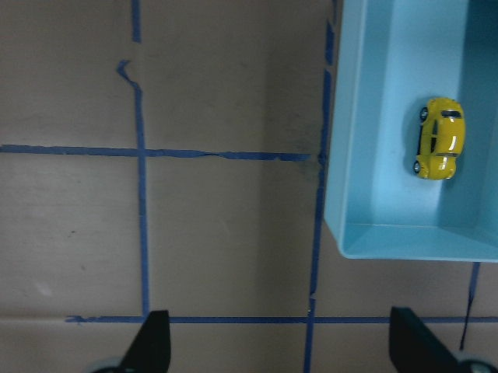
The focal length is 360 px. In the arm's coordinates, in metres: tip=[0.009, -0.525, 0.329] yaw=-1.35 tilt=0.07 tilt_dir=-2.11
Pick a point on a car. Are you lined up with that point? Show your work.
Car: at (441, 139)
Where the gripper would land: (248, 195)
Gap right in the image ≈ 0.242 m
Gap up in the image ≈ 0.073 m
Image right, in the arm's axes = (cos(yaw), sin(yaw)) = (cos(-1.35), sin(-1.35)) = (0.219, -0.976)
Image up, in the arm's axes = (-sin(yaw), cos(yaw)) = (0.976, 0.219)
Move = gap right * image right + gap up * image up = 0.242 * (0.219, -0.976) + 0.073 * (0.976, 0.219) = (0.124, -0.220) m
New position = tip + move = (0.009, -0.525) + (0.124, -0.220) = (0.133, -0.745) m
Distance to move = sqrt(0.124^2 + (-0.220)^2) = 0.253 m
Lined up (within 0.02 m)? 0.253 >= 0.02, so no
